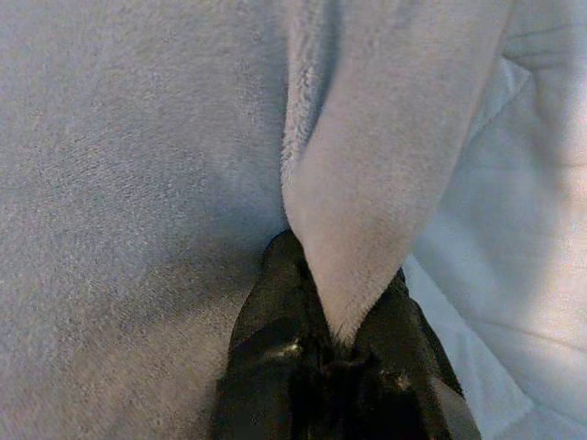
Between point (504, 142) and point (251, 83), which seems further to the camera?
point (504, 142)

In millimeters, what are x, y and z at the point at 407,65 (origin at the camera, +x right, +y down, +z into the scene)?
(21, -28, 68)

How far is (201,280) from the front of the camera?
0.083 meters

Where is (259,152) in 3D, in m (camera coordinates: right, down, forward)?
(-0.007, -0.014, 0.081)

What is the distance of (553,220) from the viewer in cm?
14.3

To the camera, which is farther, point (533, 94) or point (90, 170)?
point (533, 94)

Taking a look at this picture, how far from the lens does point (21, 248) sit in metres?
0.071

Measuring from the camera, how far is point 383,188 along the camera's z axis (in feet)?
0.210

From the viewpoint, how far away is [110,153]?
0.243 ft

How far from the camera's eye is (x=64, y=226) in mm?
72

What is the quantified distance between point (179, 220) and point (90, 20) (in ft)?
0.138

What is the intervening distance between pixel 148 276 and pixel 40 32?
52 millimetres

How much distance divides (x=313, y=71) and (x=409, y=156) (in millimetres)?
25

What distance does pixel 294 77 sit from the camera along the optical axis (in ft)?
0.243

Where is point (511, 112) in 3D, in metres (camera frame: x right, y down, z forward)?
(0.093, -0.044, 0.158)

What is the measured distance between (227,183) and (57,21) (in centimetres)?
4.5

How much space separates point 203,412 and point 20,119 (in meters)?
0.065

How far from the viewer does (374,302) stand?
6.4 centimetres

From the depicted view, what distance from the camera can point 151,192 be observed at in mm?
76

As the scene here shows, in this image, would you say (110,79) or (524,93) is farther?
(524,93)
